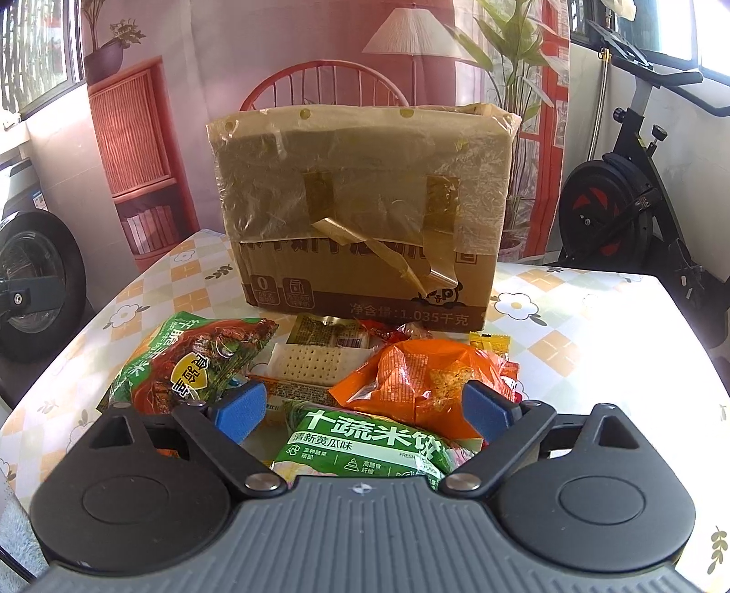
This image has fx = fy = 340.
### what's the real distance the spot at (x=100, y=389) to the exercise bike @ (x=639, y=192)
Roughly is fine.
136 centimetres

### please estimate depth for the exercise bike @ (x=639, y=192)
Roughly is fine.
77 centimetres

### I need to know if the lamp @ (x=410, y=36) is closer than 30 centimetres to the camera.
no

### Tell me the distance from the viewpoint to the spot at (x=100, y=389). Roughly is fine.
31 centimetres

### How far off is the spot at (x=582, y=374) from whoever took this picture? Roughly is fine.
29 centimetres

### Quick one: depth of the spot at (x=410, y=536)? Roughly is fine.
4 centimetres

### Measure the lamp @ (x=410, y=36) to the spot at (x=419, y=80), straight line. Roughly is fine.
11 centimetres

### Compare the spot at (x=577, y=137) with the spot at (x=419, y=80): which one is closer to the camera?
the spot at (x=419, y=80)

